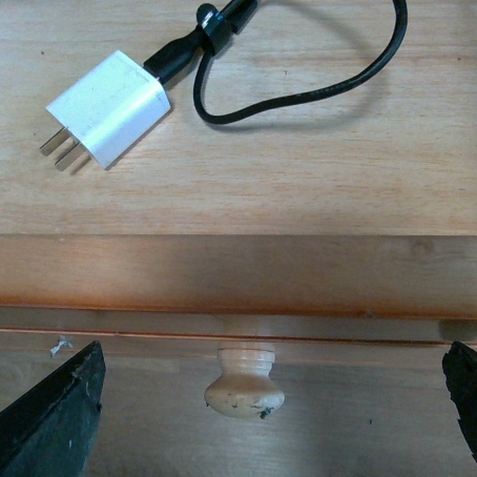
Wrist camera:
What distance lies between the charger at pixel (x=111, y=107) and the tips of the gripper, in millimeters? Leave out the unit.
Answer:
144
